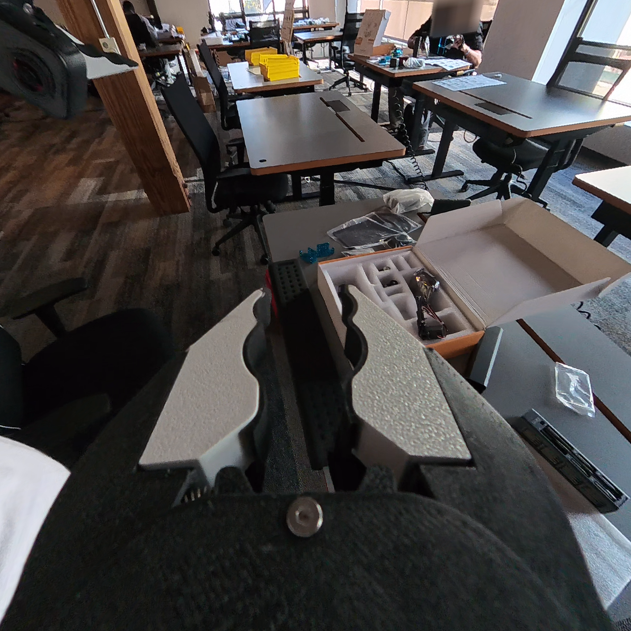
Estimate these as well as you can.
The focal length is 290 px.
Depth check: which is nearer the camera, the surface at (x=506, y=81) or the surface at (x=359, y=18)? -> the surface at (x=506, y=81)
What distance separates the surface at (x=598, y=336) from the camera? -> 0.73m
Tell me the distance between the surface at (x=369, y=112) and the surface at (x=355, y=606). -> 5.28m
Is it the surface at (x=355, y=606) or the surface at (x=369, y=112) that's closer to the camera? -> the surface at (x=355, y=606)
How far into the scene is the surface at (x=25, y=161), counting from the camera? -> 3.49m
